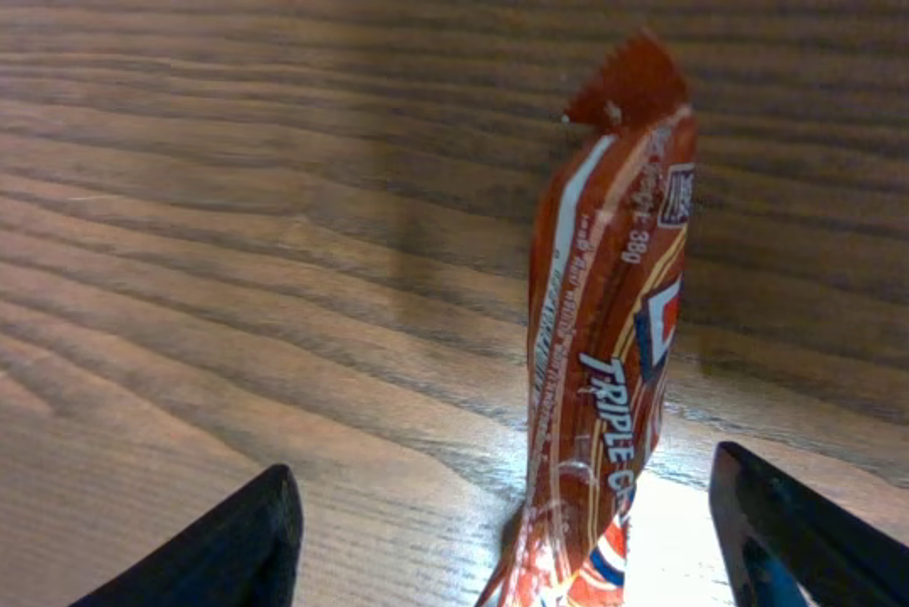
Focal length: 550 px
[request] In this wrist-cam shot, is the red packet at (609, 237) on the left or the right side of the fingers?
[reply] right
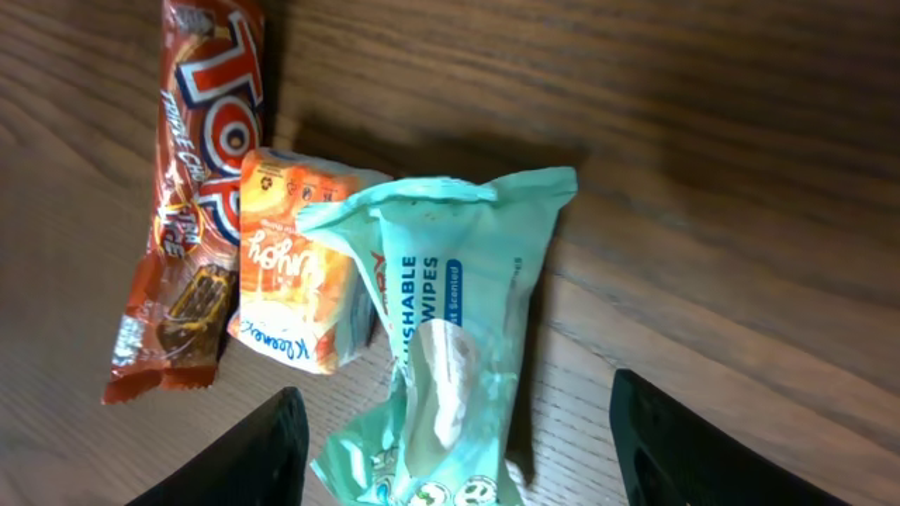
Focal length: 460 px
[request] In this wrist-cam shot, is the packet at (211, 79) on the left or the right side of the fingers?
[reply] left
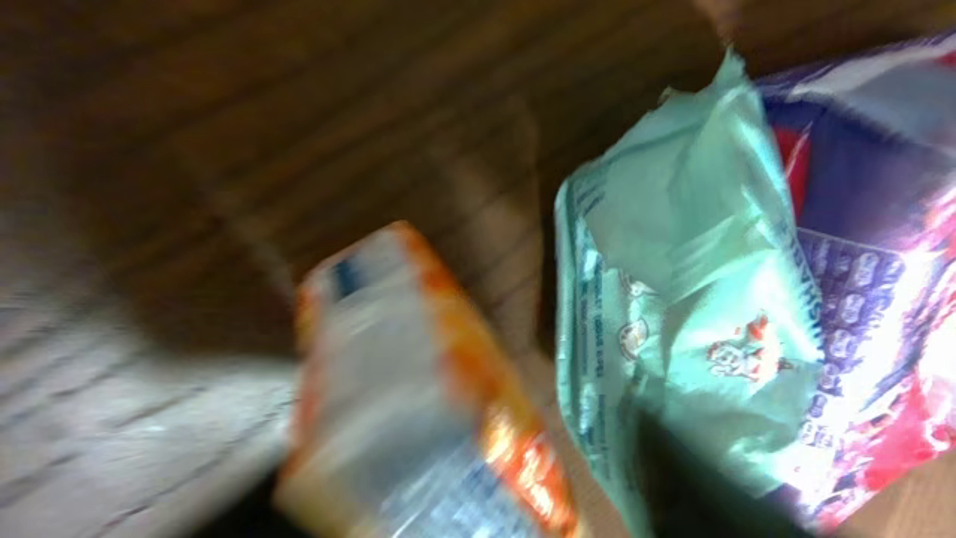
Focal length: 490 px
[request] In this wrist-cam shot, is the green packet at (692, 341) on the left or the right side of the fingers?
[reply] right
